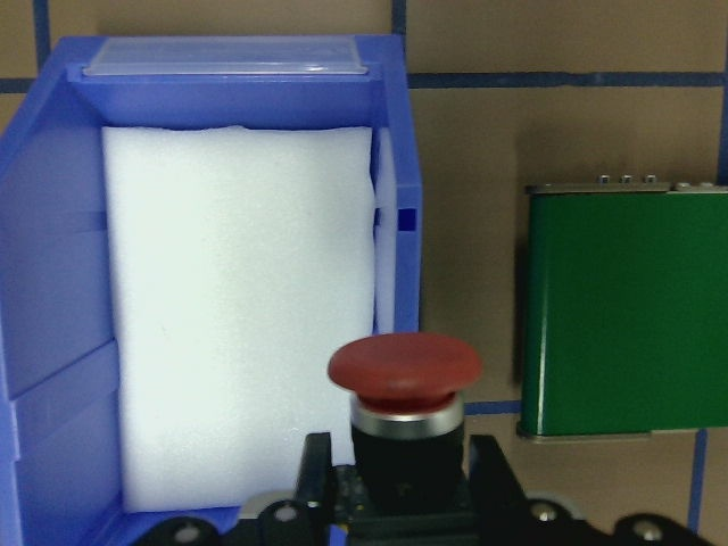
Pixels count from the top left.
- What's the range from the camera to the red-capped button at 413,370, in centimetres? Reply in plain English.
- From the viewpoint of this photo, the red-capped button at 413,370 is 12.3 cm away.
